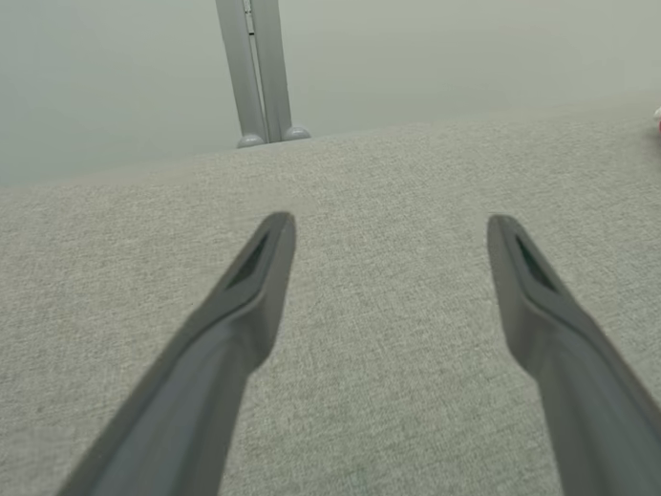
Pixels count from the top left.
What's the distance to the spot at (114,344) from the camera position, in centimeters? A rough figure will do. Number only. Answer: 21
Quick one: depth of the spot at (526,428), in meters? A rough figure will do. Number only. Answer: 0.16
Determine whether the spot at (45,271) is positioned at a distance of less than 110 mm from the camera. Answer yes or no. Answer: no
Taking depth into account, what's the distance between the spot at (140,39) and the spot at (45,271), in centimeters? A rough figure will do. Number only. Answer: 43
